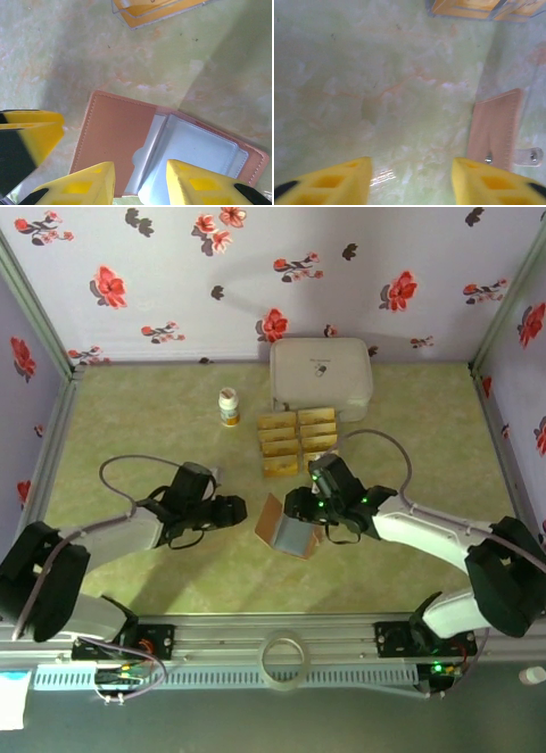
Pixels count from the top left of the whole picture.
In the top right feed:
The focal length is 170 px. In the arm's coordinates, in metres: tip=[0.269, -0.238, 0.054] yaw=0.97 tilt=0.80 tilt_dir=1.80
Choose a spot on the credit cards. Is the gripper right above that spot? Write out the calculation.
Credit cards: pixel (473, 8)
Going straight down, the gripper lands at: (381, 142)
Error right in the image: about 0.093 m
Error up in the image: about 0.130 m
Image right, in the arm's axes = (cos(yaw), sin(yaw)) = (cos(0.97), sin(0.97)) = (0.565, 0.825)
Image up, in the arm's axes = (-sin(yaw), cos(yaw)) = (-0.825, 0.565)
Move = error right * image right + error up * image up = 0.093 * (0.565, 0.825) + 0.130 * (-0.825, 0.565) = (-0.055, 0.150) m
Target = tip + move = (0.269, -0.238) + (-0.055, 0.150) = (0.214, -0.088) m
Length of the move = sqrt((-0.055)^2 + 0.150^2) = 0.160 m
Lined up (within 0.02 m)? 0.160 >= 0.02, so no
